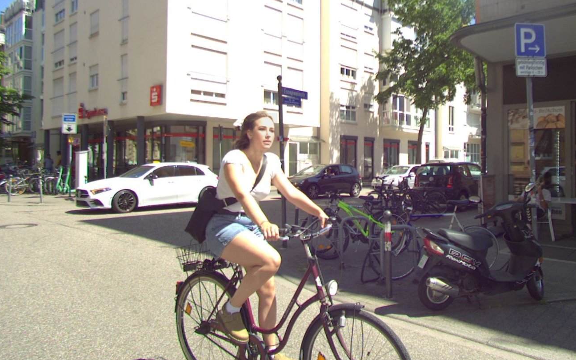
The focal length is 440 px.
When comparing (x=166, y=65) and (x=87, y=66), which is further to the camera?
(x=87, y=66)

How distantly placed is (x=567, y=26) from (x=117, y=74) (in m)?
20.4

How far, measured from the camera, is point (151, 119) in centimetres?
2122

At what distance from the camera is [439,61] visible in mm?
26463

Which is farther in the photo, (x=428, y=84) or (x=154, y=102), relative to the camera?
(x=428, y=84)

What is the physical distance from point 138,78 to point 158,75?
1689 millimetres

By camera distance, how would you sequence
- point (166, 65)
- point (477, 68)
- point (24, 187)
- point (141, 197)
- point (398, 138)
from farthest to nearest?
point (398, 138) > point (477, 68) > point (24, 187) > point (166, 65) > point (141, 197)

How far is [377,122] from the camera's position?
102 feet

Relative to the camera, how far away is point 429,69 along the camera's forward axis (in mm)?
27529

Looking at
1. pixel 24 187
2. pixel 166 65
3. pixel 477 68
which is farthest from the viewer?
pixel 477 68

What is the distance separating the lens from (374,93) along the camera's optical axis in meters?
30.8

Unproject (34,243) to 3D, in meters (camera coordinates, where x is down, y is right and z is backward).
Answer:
(1.05, -4.34, -8.14)

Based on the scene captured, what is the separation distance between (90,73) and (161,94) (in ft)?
26.0

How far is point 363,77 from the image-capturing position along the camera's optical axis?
29.8 metres

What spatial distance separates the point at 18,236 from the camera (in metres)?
9.00

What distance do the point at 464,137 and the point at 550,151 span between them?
79.2ft

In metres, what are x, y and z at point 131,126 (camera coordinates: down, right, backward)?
(-2.79, -8.21, -24.21)

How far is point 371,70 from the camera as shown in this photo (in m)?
30.6

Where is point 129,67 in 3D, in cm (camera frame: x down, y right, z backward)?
(-504, -722, -2078)

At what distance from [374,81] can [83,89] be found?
18313mm

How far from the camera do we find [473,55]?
953 inches

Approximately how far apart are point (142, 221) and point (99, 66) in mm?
15117

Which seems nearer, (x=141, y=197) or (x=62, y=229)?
(x=62, y=229)
